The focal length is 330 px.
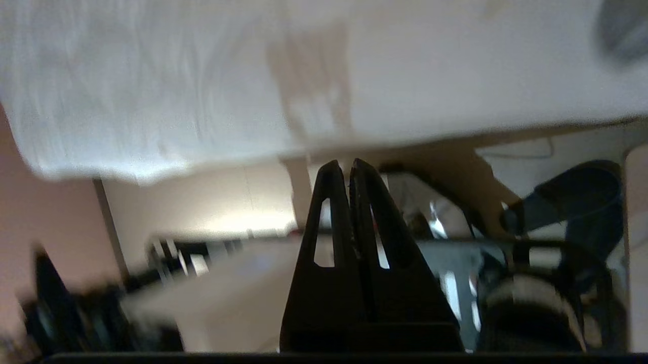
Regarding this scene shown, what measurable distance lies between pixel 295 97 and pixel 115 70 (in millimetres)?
500

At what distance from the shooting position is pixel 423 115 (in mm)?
451

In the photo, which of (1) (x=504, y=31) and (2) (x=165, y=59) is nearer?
(1) (x=504, y=31)

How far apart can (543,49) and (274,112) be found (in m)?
0.383

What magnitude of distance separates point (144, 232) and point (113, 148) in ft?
4.092

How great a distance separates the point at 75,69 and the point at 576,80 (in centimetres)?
104.0

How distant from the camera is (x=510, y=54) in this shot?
1.230ft

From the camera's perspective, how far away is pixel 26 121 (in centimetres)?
101.2

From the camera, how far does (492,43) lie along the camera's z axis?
379 millimetres

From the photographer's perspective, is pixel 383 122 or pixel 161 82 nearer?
pixel 383 122

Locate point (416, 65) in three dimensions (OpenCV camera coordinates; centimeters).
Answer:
(12.0, -15.5, 42.6)

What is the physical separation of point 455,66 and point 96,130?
869mm

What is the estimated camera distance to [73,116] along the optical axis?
2.863ft

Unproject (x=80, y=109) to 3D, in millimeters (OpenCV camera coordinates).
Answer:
(-643, -193, 849)

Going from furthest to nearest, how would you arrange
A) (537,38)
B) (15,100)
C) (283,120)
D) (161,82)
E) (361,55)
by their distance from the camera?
(15,100)
(161,82)
(283,120)
(361,55)
(537,38)

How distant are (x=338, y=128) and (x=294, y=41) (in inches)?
5.87

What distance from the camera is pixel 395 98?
45.5cm

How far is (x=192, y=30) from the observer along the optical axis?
597mm

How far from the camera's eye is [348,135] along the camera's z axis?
521 mm

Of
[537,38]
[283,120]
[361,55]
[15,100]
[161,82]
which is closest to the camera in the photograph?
[537,38]

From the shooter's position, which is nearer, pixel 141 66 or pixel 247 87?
pixel 247 87

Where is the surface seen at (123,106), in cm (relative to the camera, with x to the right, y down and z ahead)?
(-47.2, -18.0, 75.5)

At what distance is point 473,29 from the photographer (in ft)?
1.258
